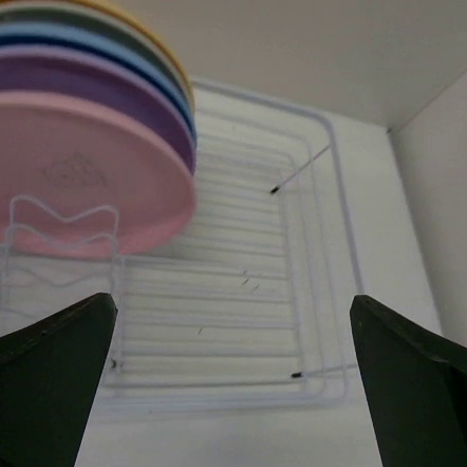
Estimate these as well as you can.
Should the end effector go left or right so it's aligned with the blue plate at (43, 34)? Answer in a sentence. To grasp the blue plate at (43, 34), the jaws have to slide left.
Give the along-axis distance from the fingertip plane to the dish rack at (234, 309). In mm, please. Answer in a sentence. The forward offset of the dish rack at (234, 309) from the gripper's fingertips along the tool axis is 163 millimeters.
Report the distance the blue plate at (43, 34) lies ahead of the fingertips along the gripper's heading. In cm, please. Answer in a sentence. The forward offset of the blue plate at (43, 34) from the gripper's fingertips along the tool axis is 17.4 centimeters.
